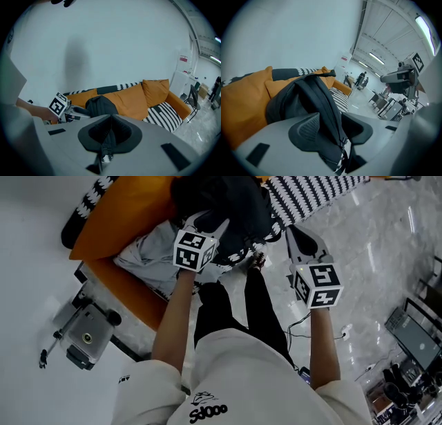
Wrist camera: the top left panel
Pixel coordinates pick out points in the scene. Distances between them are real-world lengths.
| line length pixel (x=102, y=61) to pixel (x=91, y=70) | 15.2 cm |
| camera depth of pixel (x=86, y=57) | 45.1 cm |
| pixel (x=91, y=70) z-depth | 52.1 cm |
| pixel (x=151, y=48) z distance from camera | 45.5 cm |
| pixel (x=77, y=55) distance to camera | 42.4 cm |
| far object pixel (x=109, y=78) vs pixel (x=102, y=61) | pixel (x=109, y=78) |
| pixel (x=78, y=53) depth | 41.2 cm |
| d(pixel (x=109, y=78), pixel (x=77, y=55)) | 41.6 cm |
